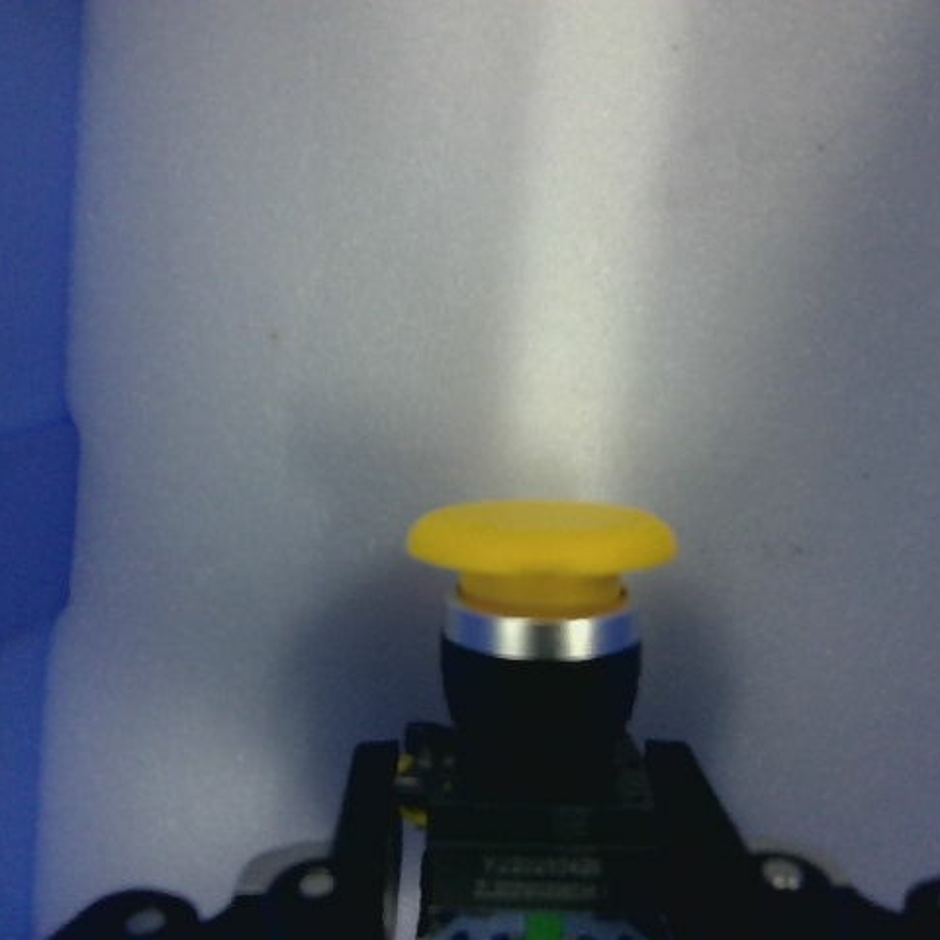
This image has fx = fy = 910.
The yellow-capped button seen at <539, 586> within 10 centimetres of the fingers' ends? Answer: yep
